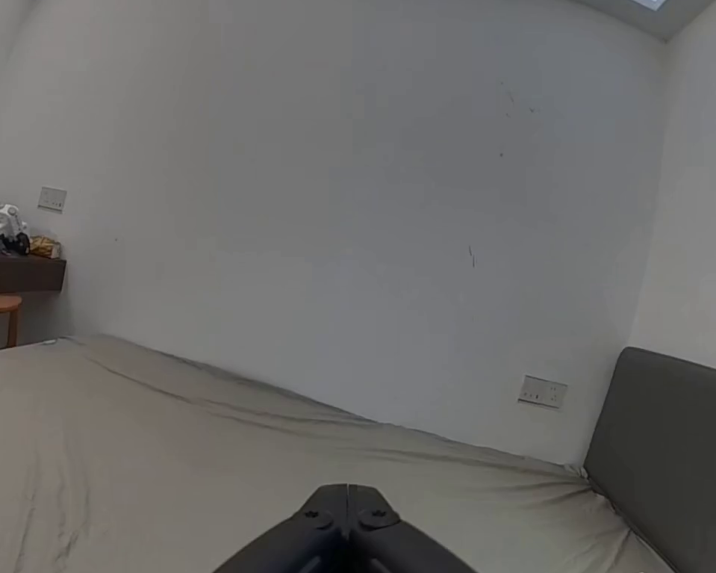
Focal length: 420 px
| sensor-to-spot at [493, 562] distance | 71 cm |
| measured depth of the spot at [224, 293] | 150 cm |
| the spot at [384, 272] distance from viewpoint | 146 cm |
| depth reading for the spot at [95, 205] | 155 cm |
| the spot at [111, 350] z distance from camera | 137 cm |
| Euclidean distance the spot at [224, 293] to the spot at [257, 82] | 82 cm |
